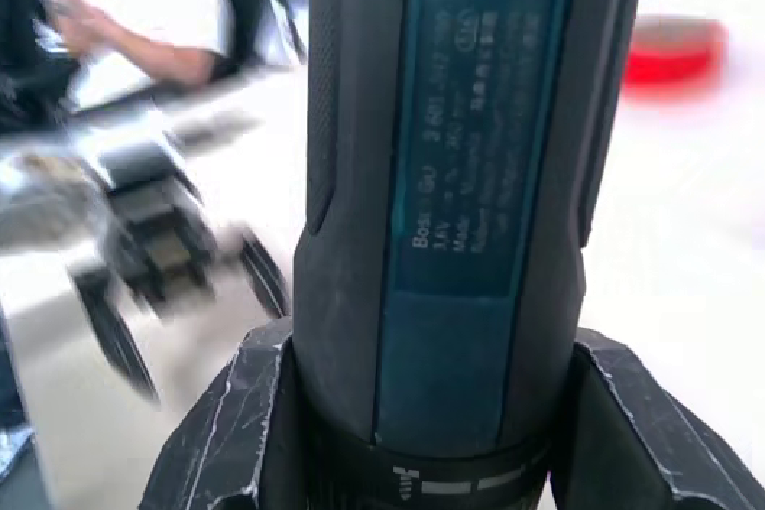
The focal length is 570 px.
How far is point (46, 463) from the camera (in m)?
0.29
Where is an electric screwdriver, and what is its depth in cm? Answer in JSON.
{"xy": [470, 42], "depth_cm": 5.5}
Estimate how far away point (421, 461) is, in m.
0.07
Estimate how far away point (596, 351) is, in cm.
7.2
